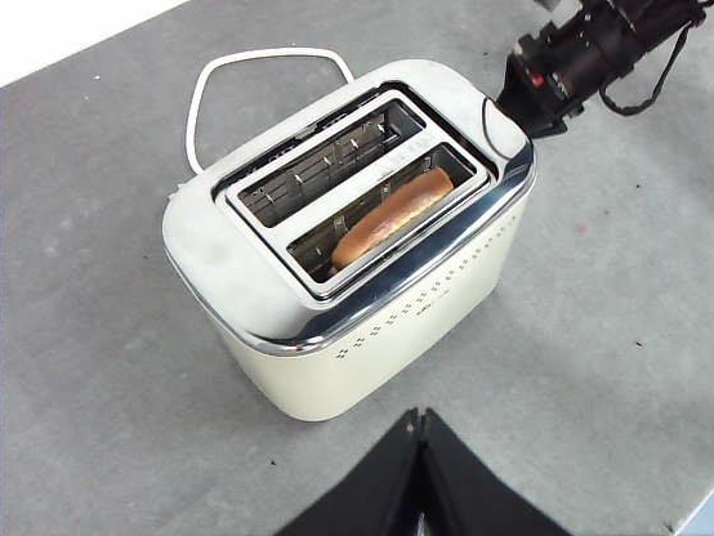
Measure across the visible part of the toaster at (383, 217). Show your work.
True size ≈ 24.6 cm
Opposite edges: (218, 328), (519, 127)
Size in the image = sqrt((519 - 218)^2 + (328 - 127)^2) = 362 px
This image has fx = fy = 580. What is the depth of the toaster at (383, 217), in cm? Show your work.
Distance = focal length * true size / size in the image = 580 * 24.6 / 362 = 39.4 cm
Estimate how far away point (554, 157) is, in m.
0.645
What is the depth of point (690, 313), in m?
0.569
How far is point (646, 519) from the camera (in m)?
0.485
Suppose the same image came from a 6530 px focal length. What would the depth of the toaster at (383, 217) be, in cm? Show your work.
Distance = focal length * true size / size in the image = 6530 * 24.6 / 362 = 443.8 cm
